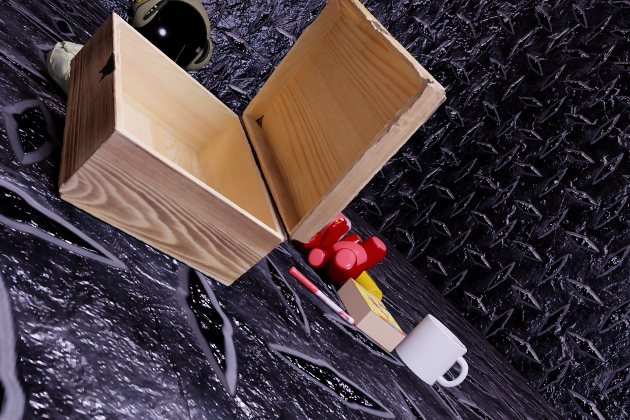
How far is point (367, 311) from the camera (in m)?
0.96
